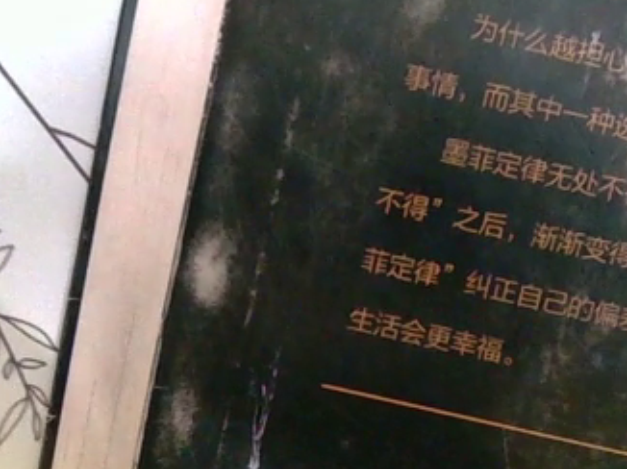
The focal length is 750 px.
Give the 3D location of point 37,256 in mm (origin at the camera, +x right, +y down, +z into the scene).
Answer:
(-36, 3, 98)

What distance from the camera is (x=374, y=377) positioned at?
0.093 meters

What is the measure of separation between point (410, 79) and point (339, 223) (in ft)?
0.065

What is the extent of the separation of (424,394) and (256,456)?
0.89 inches

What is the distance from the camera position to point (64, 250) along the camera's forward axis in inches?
3.89

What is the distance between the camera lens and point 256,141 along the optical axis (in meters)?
0.096

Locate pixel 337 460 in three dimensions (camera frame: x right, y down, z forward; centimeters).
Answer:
(0.3, 2.9, 9.3)

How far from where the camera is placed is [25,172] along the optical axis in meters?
0.097

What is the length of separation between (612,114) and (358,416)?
0.049 m

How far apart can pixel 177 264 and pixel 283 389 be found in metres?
0.021

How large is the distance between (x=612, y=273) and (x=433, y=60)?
0.114 feet

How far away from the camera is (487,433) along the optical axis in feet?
0.303

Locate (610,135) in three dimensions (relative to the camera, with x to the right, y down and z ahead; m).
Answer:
(0.037, -0.012, 0.093)

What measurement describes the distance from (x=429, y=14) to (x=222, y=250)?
0.128 ft

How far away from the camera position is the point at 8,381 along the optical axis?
98 millimetres

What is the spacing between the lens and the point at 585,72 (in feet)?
0.305

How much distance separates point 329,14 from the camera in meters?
0.095

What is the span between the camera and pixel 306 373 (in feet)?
0.307
